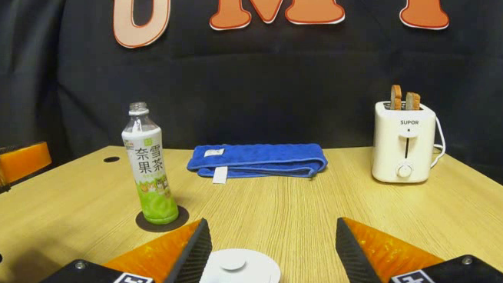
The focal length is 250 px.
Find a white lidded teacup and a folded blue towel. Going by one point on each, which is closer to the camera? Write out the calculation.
White lidded teacup: pixel (238, 281), depth ≈ 17.0 cm
Folded blue towel: pixel (256, 158), depth ≈ 59.2 cm
Depths: 17.0 < 59.2
Answer: white lidded teacup
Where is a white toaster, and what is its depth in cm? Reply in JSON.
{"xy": [404, 142], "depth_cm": 42.5}
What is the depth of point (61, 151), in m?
0.700
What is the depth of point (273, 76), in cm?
68.1
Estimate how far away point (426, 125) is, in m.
0.403
